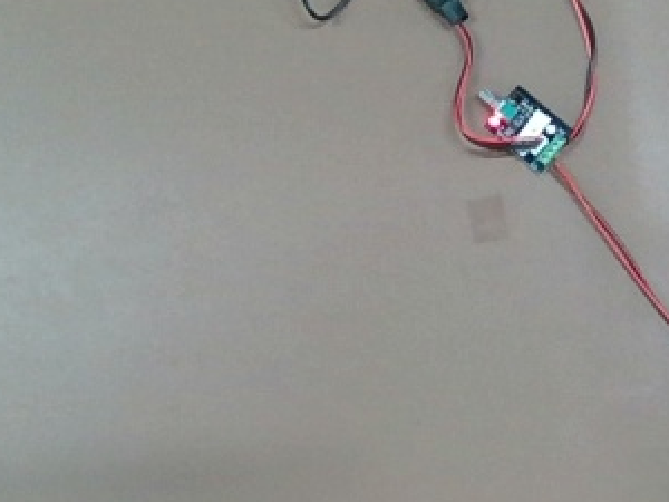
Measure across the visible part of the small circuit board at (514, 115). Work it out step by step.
Real span ~ 5.9 cm
Edges: (490, 94), (556, 153)
Apparent span = sqrt((556 - 490)**2 + (153 - 94)**2) = 89 px
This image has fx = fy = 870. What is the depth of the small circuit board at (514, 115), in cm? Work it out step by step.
Distance from the camera = focal length * real span / apparent span = 870 * 5.9 / 89 = 57.7 cm
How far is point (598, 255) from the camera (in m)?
0.574
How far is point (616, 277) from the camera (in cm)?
57.4
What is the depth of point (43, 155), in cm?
58.7
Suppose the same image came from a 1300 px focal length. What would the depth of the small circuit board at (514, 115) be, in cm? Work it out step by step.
Distance from the camera = focal length * real span / apparent span = 1300 * 5.9 / 89 = 86.2 cm
